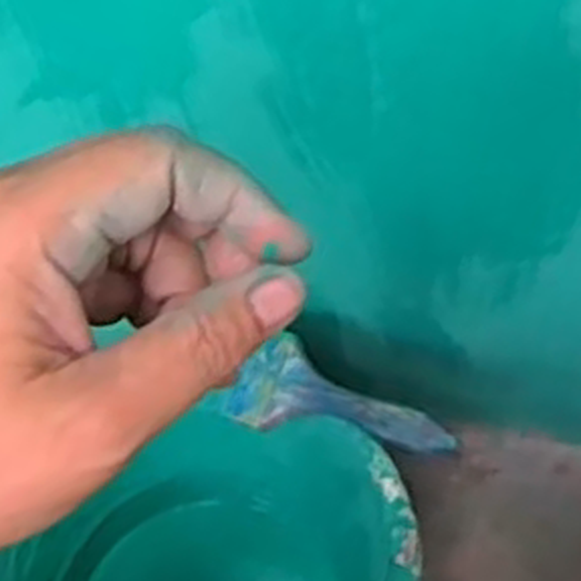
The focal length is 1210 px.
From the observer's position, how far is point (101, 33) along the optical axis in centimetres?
54.7

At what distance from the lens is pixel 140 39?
0.546 meters

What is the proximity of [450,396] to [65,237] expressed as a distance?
22.12 inches

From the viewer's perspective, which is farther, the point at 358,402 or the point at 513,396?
the point at 513,396

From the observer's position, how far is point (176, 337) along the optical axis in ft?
0.917

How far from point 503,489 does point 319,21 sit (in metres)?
0.422

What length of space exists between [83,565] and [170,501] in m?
0.066

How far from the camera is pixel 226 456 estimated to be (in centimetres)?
75.7

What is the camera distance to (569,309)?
2.258 ft

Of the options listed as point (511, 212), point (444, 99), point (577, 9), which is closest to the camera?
point (577, 9)

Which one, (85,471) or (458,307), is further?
(458,307)

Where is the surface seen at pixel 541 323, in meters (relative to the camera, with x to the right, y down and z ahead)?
(0.149, 0.020, 0.704)

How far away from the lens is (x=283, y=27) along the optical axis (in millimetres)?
523

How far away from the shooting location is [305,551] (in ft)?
2.442

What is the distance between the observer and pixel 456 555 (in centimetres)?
80.8

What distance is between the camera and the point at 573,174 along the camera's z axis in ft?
1.893

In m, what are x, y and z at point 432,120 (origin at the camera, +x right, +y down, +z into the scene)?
(0.066, -0.080, 0.560)

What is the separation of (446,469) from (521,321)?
0.172 meters

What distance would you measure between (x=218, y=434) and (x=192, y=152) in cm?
49.1

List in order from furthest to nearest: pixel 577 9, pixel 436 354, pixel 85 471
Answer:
pixel 436 354 > pixel 577 9 > pixel 85 471

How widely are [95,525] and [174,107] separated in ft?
1.001

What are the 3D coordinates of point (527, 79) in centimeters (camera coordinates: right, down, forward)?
(10.5, -9.3, 52.6)

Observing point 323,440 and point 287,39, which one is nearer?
point 287,39
